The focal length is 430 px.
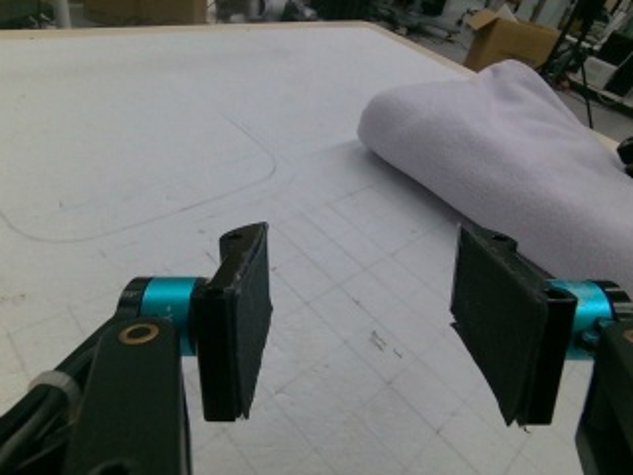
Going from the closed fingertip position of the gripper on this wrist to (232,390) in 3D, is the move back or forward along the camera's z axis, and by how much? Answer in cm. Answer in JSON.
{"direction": "back", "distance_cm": 3.8}

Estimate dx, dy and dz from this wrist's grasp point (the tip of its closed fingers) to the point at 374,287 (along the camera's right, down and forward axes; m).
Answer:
(0.016, 0.017, 0.087)

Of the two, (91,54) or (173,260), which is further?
(91,54)

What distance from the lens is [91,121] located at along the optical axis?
25.4 cm

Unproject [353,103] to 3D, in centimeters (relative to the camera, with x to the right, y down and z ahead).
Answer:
(3.1, -11.3, 36.0)

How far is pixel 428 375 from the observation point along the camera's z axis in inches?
6.67

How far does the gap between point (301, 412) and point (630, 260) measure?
16.7 cm

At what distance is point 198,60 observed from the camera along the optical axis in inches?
14.13

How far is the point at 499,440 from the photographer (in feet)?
0.508

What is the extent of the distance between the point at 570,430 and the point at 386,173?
0.577 ft

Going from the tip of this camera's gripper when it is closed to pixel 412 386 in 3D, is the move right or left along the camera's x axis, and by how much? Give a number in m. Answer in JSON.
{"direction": "right", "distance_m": 0.025}

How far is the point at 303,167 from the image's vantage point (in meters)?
0.267

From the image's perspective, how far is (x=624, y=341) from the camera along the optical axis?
0.063 metres

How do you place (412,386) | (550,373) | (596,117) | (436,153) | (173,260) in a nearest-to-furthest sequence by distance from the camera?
(550,373) → (412,386) → (173,260) → (436,153) → (596,117)

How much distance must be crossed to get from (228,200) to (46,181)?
8.7 centimetres

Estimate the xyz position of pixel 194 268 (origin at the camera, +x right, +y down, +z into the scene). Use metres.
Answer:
(-0.052, 0.013, 0.185)

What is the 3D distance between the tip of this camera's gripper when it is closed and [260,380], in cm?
6.7

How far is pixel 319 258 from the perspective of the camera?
20.7 cm

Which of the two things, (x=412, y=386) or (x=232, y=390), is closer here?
(x=232, y=390)

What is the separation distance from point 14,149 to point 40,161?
0.017 meters

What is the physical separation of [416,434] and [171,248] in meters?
0.126

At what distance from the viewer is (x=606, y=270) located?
0.663ft

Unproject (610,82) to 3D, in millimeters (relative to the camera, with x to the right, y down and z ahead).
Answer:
(1994, -1055, 2866)

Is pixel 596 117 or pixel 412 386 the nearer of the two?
pixel 412 386

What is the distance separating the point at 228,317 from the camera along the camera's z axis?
0.071 m

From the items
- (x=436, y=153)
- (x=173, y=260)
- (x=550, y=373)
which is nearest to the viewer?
(x=550, y=373)

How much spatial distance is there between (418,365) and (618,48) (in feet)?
11.861
